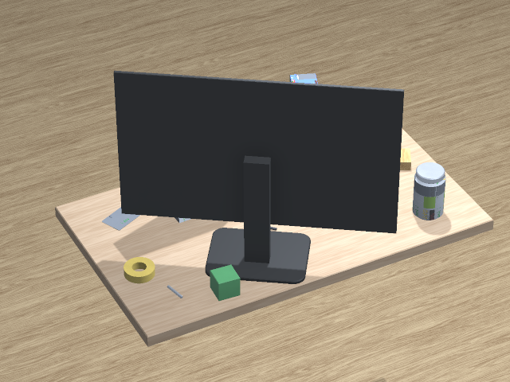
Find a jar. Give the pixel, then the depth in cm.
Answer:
(429, 191), 428.7 cm

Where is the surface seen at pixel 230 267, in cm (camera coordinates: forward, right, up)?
(413.8, -5.2, -16.4)

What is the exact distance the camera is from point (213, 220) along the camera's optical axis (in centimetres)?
418.9

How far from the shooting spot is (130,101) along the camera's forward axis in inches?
158.36

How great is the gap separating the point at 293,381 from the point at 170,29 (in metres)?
1.809

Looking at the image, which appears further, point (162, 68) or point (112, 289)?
point (162, 68)

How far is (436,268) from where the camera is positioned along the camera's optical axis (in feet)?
18.288

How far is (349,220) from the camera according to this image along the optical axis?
13.594 feet

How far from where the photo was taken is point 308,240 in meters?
4.272

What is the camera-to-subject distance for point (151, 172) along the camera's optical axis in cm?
412.9

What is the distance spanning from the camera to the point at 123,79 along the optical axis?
13.094 feet

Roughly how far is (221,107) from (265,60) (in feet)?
8.066

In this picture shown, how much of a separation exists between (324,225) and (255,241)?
15.5 centimetres

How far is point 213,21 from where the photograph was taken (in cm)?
663.5

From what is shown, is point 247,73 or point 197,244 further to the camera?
point 247,73

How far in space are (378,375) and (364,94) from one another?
1458 millimetres

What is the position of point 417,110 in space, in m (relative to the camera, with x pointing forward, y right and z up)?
(6.210, 0.523, 0.261)

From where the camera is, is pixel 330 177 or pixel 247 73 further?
pixel 247 73
